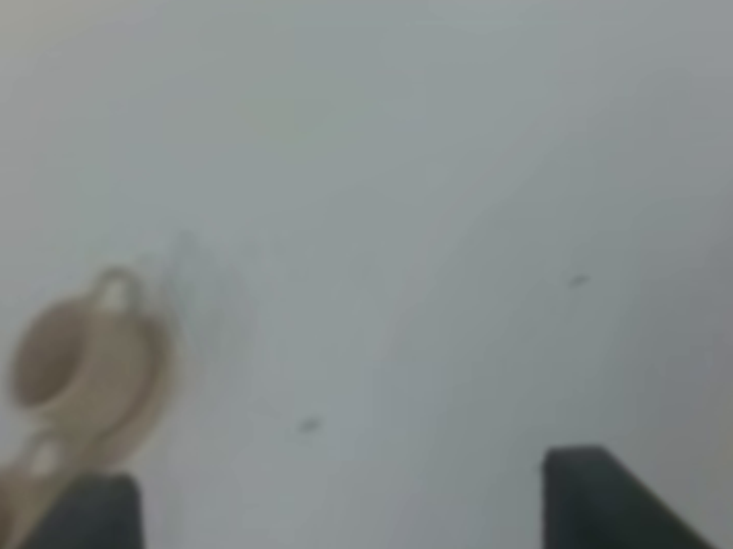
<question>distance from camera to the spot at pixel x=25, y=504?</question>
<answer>0.516 m.</answer>
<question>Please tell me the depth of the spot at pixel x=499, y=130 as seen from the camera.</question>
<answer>0.501 m.</answer>
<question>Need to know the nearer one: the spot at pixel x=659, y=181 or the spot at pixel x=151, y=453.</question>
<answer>The spot at pixel x=659, y=181.</answer>
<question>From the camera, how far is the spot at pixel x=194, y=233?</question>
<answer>0.568 m.</answer>
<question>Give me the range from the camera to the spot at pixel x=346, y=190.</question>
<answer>0.529 m.</answer>
